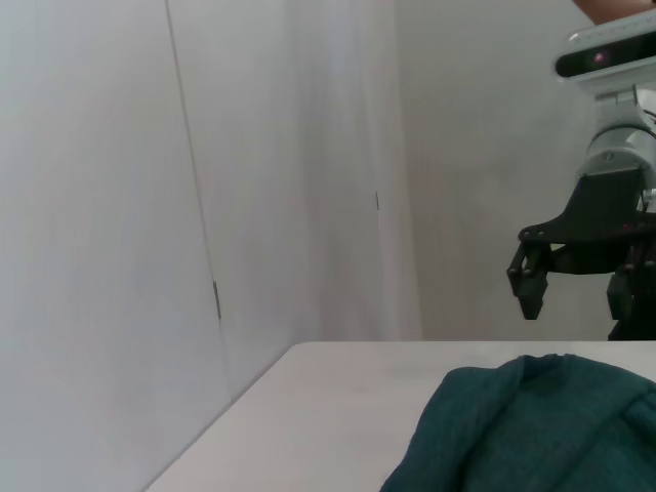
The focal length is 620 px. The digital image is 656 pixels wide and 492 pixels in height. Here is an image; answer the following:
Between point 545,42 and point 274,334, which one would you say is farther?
point 545,42

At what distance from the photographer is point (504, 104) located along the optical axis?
1603 mm

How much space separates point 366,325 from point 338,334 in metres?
0.182

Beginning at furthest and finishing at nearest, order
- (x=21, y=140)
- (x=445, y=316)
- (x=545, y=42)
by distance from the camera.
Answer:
(x=445, y=316)
(x=545, y=42)
(x=21, y=140)

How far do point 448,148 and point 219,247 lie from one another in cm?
110.0

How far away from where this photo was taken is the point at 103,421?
520mm

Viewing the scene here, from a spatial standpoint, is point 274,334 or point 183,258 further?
point 274,334

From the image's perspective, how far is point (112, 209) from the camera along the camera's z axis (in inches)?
21.19

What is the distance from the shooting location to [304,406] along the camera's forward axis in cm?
71.8

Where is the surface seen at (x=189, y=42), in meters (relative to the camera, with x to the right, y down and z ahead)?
(-0.140, -0.218, 0.665)

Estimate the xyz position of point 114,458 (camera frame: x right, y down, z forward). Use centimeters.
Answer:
(-17.5, 17.8, 53.4)

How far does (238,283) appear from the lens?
2.476 feet

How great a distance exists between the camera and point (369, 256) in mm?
1319

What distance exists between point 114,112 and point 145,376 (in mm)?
239

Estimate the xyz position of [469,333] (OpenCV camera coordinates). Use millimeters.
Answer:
(420, 240, 1772)

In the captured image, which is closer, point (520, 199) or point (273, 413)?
point (273, 413)

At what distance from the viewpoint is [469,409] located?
25.6cm

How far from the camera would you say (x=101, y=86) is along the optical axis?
0.530 meters

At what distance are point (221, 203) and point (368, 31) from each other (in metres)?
0.811

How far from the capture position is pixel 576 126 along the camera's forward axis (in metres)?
1.556

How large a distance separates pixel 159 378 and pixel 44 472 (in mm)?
151

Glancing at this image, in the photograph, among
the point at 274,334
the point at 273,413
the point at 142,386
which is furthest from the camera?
the point at 274,334

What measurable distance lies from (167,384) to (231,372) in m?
0.131
